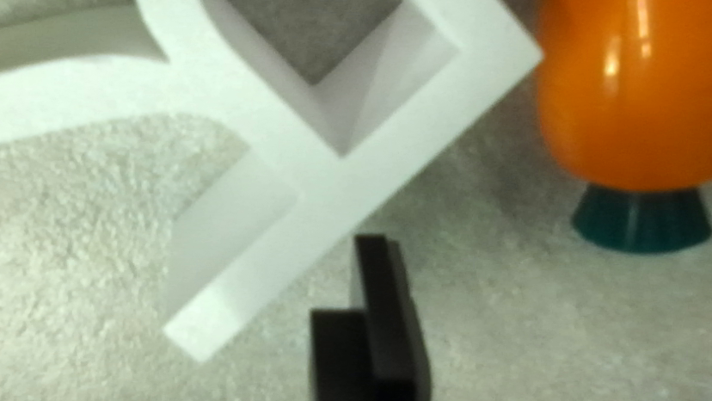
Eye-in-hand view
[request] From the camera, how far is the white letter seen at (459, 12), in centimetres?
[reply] ~11.9 centimetres
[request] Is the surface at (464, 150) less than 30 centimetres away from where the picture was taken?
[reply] Yes
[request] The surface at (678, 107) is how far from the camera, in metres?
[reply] ~0.135 metres
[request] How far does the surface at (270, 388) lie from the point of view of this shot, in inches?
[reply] ~7.1 inches
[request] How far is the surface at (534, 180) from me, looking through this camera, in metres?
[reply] ~0.172 metres
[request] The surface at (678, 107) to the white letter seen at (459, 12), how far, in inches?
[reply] ~1.5 inches
